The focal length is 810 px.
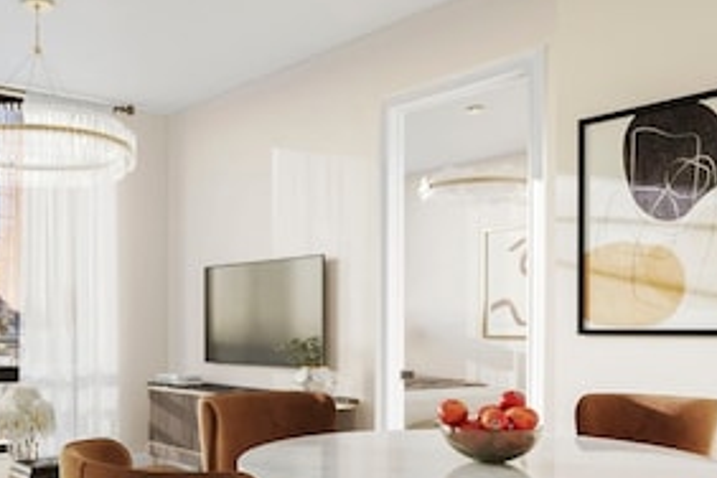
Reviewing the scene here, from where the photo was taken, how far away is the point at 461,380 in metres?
8.16

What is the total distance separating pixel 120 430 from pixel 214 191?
2009 millimetres

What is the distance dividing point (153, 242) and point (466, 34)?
306 cm

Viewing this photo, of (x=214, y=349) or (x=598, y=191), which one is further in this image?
(x=214, y=349)

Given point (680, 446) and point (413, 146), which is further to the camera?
point (413, 146)

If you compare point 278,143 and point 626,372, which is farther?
point 278,143

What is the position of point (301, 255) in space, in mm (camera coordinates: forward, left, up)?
(5396, 394, -114)

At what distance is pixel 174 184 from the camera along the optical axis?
6555 mm

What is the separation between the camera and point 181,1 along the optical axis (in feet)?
14.4

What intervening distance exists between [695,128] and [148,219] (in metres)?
4.32

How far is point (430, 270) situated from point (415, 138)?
1.82 m

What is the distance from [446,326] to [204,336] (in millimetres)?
3170

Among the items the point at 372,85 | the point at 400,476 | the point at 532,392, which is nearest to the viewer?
the point at 400,476

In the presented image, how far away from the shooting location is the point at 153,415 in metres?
5.86

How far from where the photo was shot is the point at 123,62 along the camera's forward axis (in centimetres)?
530

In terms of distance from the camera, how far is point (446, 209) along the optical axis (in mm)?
8643

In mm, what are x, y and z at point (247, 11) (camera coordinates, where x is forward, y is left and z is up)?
(4623, 638, 1257)

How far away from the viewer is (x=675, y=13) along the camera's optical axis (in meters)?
3.28

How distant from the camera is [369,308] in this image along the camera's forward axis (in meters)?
4.95

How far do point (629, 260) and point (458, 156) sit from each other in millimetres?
4722

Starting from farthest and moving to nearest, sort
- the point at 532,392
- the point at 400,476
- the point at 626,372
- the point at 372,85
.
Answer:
the point at 372,85
the point at 532,392
the point at 626,372
the point at 400,476

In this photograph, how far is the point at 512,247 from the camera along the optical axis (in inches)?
320

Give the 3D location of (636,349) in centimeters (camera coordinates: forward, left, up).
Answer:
(325, -100, -43)
